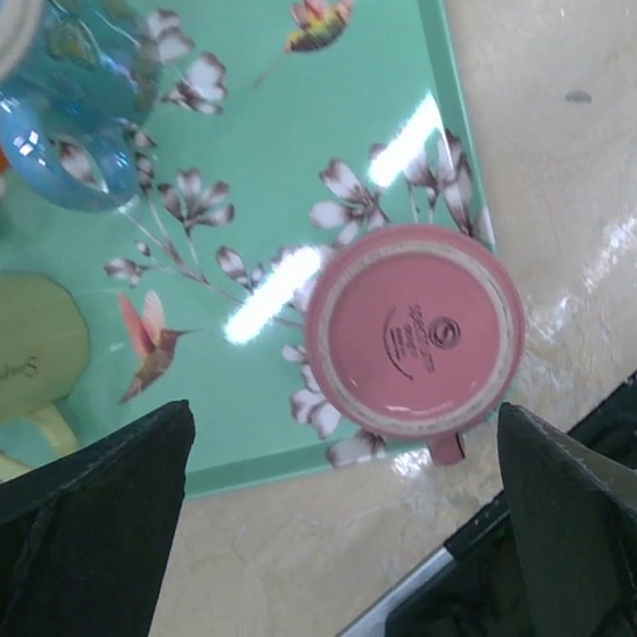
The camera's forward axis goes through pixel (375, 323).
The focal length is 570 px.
<question>Determine where the pink mug lies with respect to the gripper's fingertips, reporting x, y, z in millimeters with camera axes x right, y up, z forward.</question>
<answer>23, 21, 71</answer>
